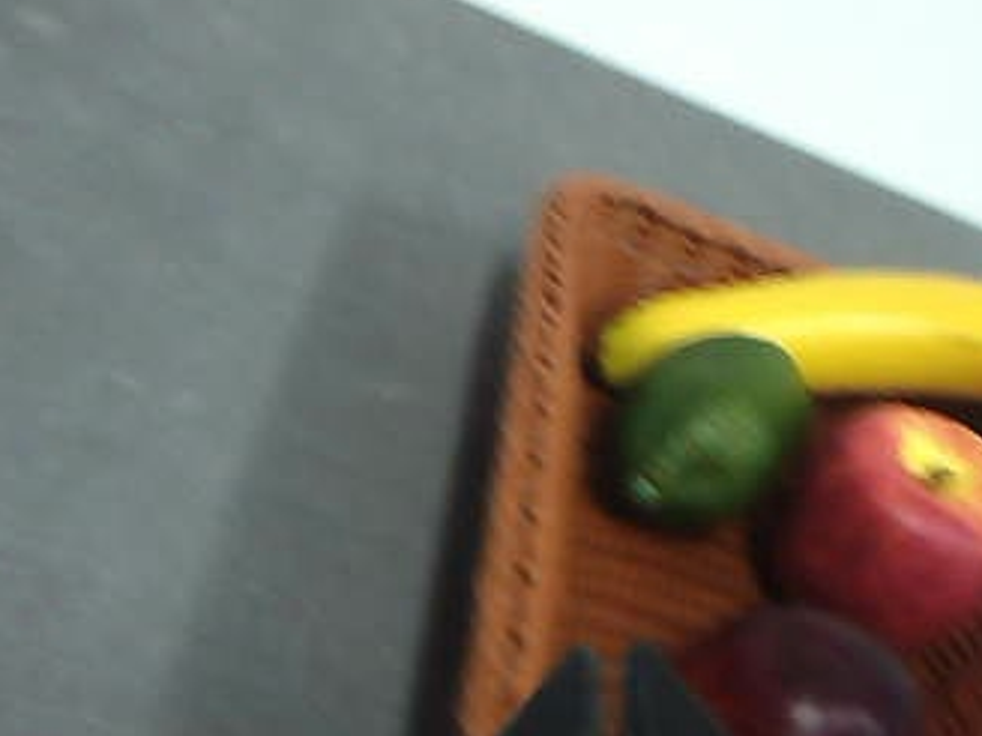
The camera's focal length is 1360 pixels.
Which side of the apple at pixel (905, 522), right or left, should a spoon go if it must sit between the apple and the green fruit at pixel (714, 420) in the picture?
left
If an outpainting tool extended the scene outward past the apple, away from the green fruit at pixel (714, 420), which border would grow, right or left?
right
